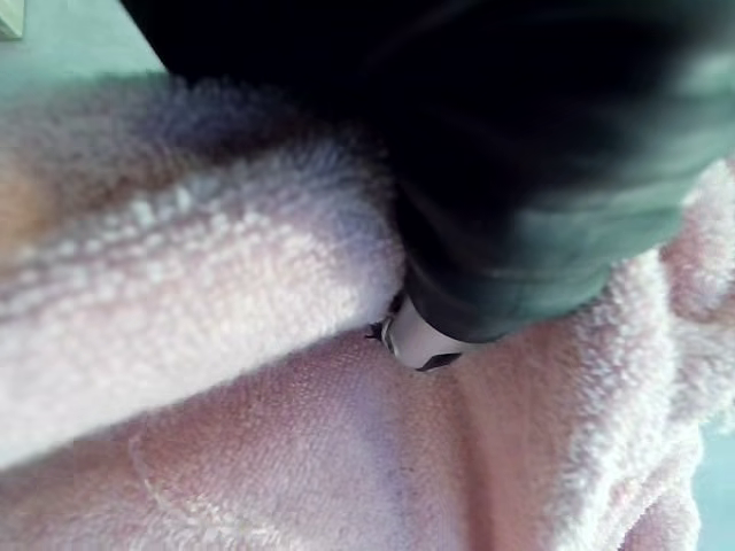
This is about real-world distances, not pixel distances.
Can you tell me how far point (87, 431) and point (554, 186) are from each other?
0.324 feet

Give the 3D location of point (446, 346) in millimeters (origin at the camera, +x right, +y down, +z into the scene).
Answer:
(16, 13, 79)

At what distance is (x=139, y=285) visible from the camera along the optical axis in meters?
0.060

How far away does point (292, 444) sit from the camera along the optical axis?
0.308 ft

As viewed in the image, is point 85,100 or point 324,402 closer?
point 85,100

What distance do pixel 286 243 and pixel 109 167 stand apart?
3.2 centimetres

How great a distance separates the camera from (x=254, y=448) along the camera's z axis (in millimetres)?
90

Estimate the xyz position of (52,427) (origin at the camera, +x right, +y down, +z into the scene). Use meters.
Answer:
(-0.060, 0.026, 0.065)

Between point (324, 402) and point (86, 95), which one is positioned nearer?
point (86, 95)

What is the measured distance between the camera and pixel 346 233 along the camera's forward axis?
0.071 metres

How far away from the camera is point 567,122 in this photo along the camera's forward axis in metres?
0.043

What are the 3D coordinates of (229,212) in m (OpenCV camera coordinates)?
(-0.026, -0.013, 0.062)

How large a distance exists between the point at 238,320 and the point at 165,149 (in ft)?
0.112

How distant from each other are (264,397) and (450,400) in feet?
0.164

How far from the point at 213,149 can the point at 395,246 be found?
0.130 ft

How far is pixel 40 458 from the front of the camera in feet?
0.273

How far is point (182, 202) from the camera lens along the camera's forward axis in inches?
2.39

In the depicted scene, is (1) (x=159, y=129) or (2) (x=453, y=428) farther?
(2) (x=453, y=428)

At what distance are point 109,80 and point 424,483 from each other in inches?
4.54

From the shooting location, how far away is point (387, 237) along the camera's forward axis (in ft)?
0.243

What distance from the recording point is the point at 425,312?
7.8 centimetres
